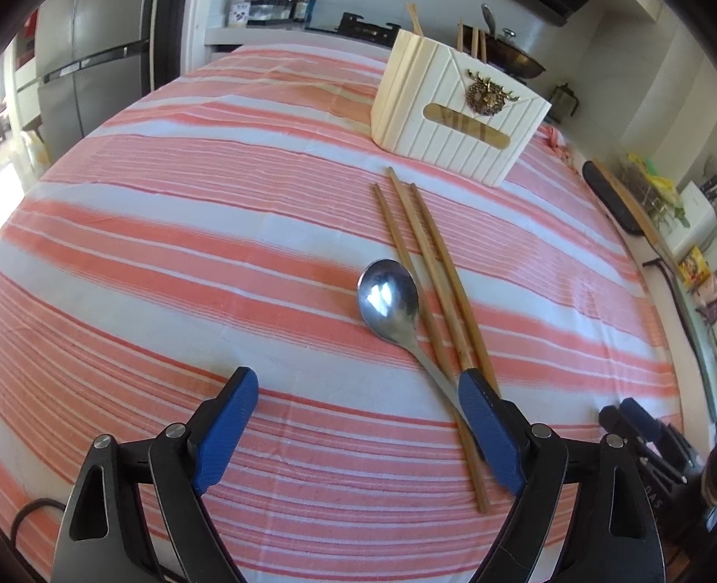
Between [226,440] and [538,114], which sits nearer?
[226,440]

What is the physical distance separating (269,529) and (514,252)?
0.839 ft

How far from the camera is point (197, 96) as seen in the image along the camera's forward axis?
25.6 centimetres

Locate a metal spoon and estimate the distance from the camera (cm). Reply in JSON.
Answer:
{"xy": [389, 303], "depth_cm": 13.6}

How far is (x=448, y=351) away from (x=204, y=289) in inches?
5.29

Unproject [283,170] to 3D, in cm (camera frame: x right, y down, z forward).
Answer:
(-5.7, -9.3, 20.1)

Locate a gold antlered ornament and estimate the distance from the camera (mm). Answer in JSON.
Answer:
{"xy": [487, 95], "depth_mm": 193}

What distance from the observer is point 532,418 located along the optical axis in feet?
0.450

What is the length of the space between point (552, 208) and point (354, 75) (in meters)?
0.401

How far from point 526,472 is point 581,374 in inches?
6.90

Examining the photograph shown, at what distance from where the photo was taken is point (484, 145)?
0.240m

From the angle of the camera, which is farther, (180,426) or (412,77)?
(412,77)

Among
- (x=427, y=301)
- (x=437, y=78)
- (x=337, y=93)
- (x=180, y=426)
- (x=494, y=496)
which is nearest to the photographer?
(x=180, y=426)

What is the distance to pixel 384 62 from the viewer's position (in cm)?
48.4

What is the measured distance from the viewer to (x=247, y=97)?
0.267 meters

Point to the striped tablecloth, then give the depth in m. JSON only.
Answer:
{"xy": [220, 266], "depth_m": 0.142}

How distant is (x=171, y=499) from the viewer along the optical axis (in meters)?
0.041

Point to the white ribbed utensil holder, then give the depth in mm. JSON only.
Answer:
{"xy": [457, 117], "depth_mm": 220}

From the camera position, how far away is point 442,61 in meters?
0.175

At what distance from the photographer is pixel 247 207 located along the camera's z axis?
6.72 inches

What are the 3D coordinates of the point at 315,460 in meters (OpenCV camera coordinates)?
(-0.018, 0.070, 0.103)
